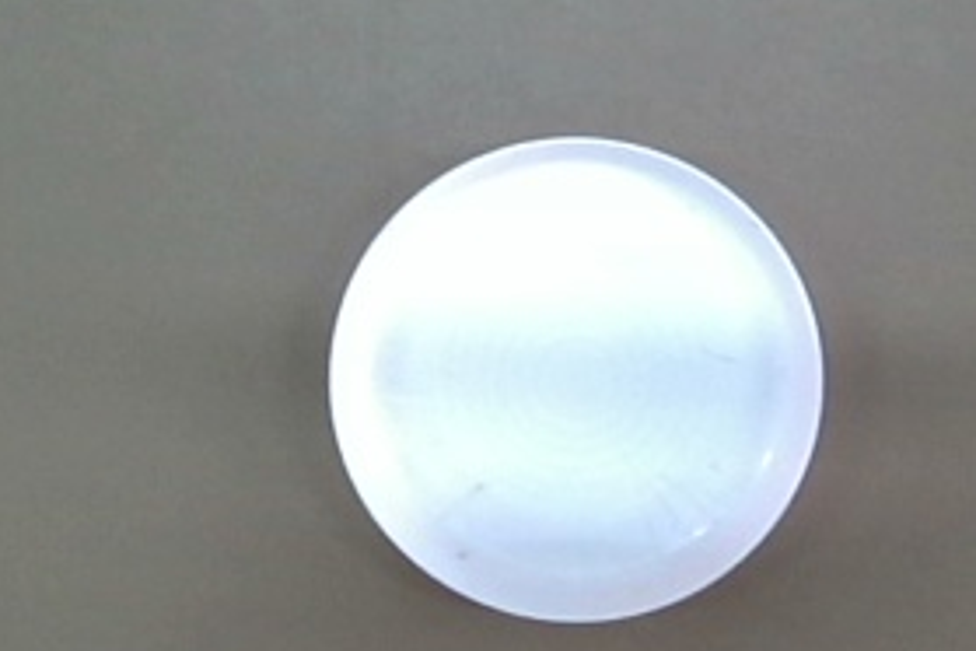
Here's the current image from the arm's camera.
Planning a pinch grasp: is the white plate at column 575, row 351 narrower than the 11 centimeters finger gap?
no
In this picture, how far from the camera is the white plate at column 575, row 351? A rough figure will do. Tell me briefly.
The white plate at column 575, row 351 appears at a camera distance of 52 centimeters.
